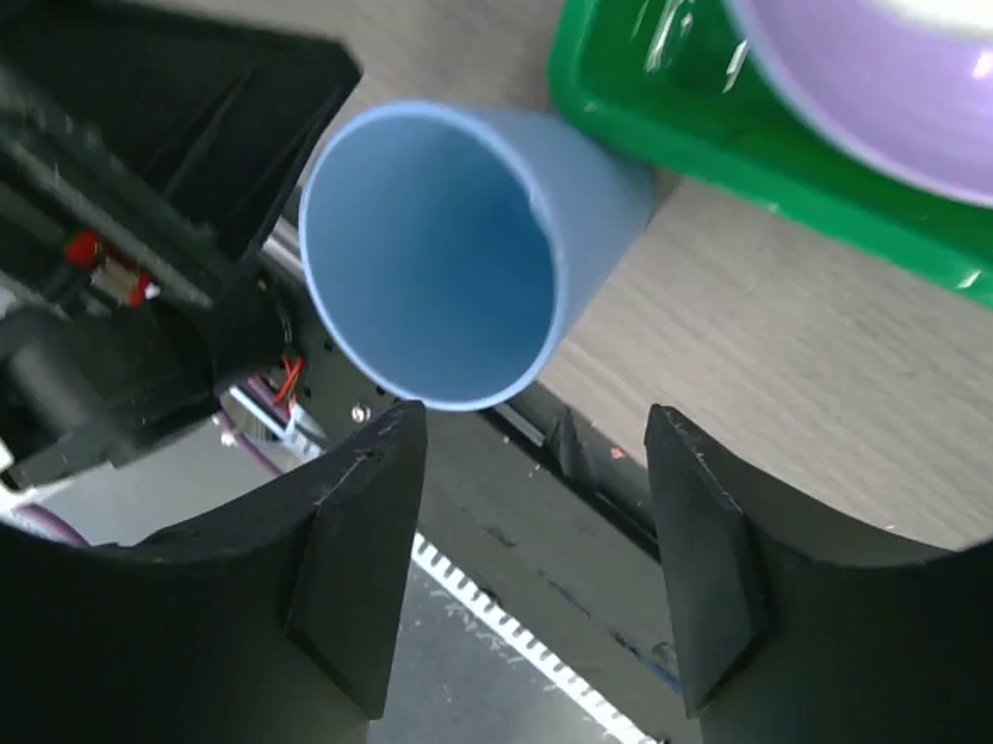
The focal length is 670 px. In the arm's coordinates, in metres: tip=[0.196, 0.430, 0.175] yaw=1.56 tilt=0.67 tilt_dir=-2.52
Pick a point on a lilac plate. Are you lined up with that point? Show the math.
Lilac plate: at (971, 119)
Where the gripper would land if it went straight down: (696, 266)
Gap right in the picture ~ 0.086 m
Gap up in the picture ~ 0.062 m
Picture right, in the arm's axes = (cos(yaw), sin(yaw)) = (cos(1.56), sin(1.56)) = (0.011, 1.000)
Picture up, in the arm's axes = (-sin(yaw), cos(yaw)) = (-1.000, 0.011)
Move = gap right * picture right + gap up * picture up = 0.086 * (0.011, 1.000) + 0.062 * (-1.000, 0.011) = (-0.061, 0.087) m
Goal = tip + move = (0.196, 0.430) + (-0.061, 0.087) = (0.135, 0.517) m
Distance to move = sqrt((-0.061)**2 + 0.087**2) = 0.106 m
Lined up (within 0.02 m)? 0.106 >= 0.02, so no
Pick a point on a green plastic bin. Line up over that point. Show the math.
Green plastic bin: at (642, 56)
Where the gripper would land if it went straight down: (696, 266)
Gap right in the picture ~ -0.023 m
Gap up in the picture ~ 0.082 m
Picture right, in the arm's axes = (cos(yaw), sin(yaw)) = (cos(1.56), sin(1.56)) = (0.011, 1.000)
Picture up, in the arm's axes = (-sin(yaw), cos(yaw)) = (-1.000, 0.011)
Move = gap right * picture right + gap up * picture up = -0.023 * (0.011, 1.000) + 0.082 * (-1.000, 0.011) = (-0.082, -0.022) m
Goal = tip + move = (0.196, 0.430) + (-0.082, -0.022) = (0.114, 0.408) m
Distance to move = sqrt((-0.082)**2 + (-0.022)**2) = 0.085 m
Lined up to begin with (within 0.02 m)? 0.085 >= 0.02, so no
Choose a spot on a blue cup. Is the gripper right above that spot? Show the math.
Blue cup: at (465, 230)
Where the gripper would land if it went straight down: (696, 266)
Gap right in the picture ~ -0.071 m
Gap up in the picture ~ 0.020 m
Picture right, in the arm's axes = (cos(yaw), sin(yaw)) = (cos(1.56), sin(1.56)) = (0.011, 1.000)
Picture up, in the arm's axes = (-sin(yaw), cos(yaw)) = (-1.000, 0.011)
Move = gap right * picture right + gap up * picture up = -0.071 * (0.011, 1.000) + 0.020 * (-1.000, 0.011) = (-0.021, -0.071) m
Goal = tip + move = (0.196, 0.430) + (-0.021, -0.071) = (0.175, 0.359) m
Distance to move = sqrt((-0.021)**2 + (-0.071)**2) = 0.074 m
Lined up (within 0.02 m)? 0.074 >= 0.02, so no
